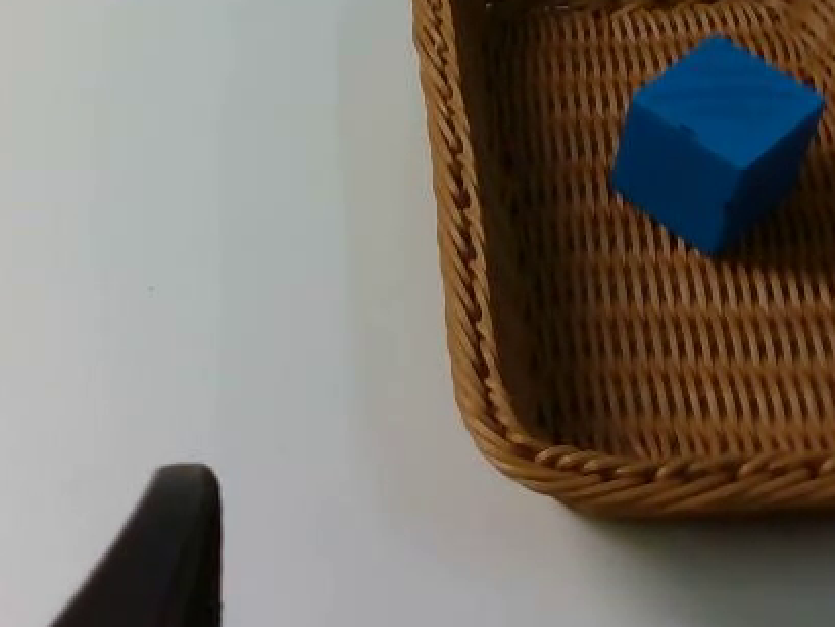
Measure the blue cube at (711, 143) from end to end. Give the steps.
Real size ≈ 7.1 cm
Opposite edges: (666, 225), (760, 58)
Size in pixels = √((760 − 666)² + (225 − 58)²) = 192 px
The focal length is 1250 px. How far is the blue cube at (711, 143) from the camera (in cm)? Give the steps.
Distance from the camera = focal length × real size / size in pixels = 1250 × 7.1 / 192 = 46.2 cm
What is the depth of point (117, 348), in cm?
48.1
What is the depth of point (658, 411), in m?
0.439
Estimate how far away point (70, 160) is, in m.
0.549
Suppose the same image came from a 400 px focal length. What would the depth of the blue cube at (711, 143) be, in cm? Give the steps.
Distance from the camera = focal length × real size / size in pixels = 400 × 7.1 / 192 = 14.8 cm
